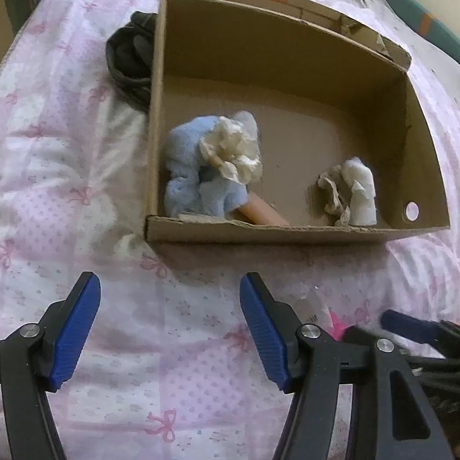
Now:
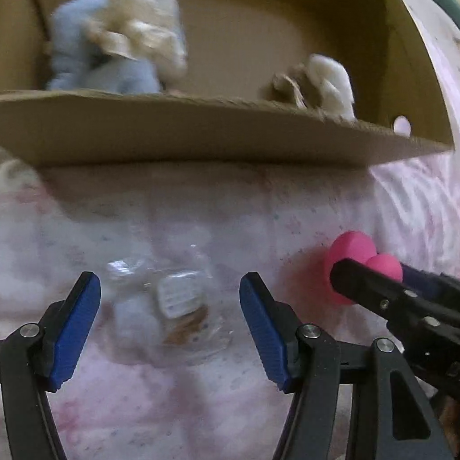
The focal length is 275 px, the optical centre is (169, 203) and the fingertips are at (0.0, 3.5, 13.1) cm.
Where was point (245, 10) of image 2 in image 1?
[300, 117]
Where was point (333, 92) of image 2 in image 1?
[360, 190]
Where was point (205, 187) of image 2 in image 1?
[270, 264]
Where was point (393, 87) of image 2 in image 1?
[407, 176]
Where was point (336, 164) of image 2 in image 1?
[359, 243]
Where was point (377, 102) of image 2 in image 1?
[395, 189]
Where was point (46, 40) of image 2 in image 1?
[165, 147]
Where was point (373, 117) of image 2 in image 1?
[391, 203]
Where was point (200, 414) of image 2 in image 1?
[258, 420]
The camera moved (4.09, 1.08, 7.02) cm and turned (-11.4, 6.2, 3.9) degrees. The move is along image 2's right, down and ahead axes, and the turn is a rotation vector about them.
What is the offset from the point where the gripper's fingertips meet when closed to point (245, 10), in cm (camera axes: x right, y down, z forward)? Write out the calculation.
Match in image 1: (300, 117)
Lens distortion: too large to triangulate
Estimated depth ≈ 19.3 cm
Right of the camera ≈ 6.7 cm
Down from the camera ≈ -17.1 cm
From the fingertips = (right, down, depth) − fingertips = (6.7, -17.1, 19.3) − (0.0, 3.5, 13.1) = (6.7, -20.6, 6.2) cm
Between the fingers? no
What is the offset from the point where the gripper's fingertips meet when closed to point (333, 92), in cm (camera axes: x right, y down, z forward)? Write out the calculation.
Match in image 1: (360, 190)
Lens distortion: too large to triangulate
Estimated depth ≈ 16.2 cm
Right of the camera ≈ 11.9 cm
Down from the camera ≈ -8.0 cm
From the fingertips = (right, down, depth) − fingertips = (11.9, -8.0, 16.2) − (0.0, 3.5, 13.1) = (11.9, -11.5, 3.1) cm
Between the fingers? no
